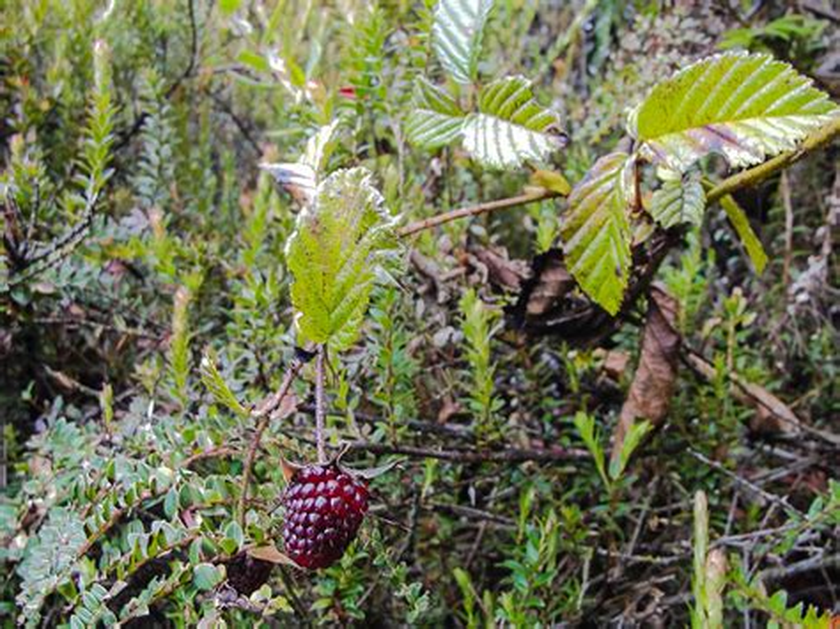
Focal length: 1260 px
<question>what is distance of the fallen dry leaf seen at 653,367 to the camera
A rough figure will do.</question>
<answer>36 cm</answer>
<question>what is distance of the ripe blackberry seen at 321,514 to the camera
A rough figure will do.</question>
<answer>27 cm</answer>
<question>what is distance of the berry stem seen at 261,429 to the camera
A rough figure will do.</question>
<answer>29 cm</answer>
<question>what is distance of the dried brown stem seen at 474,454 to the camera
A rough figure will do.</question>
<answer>36 cm</answer>
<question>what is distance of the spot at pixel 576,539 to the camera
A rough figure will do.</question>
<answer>36 cm</answer>
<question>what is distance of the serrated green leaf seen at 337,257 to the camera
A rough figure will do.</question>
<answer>28 cm</answer>
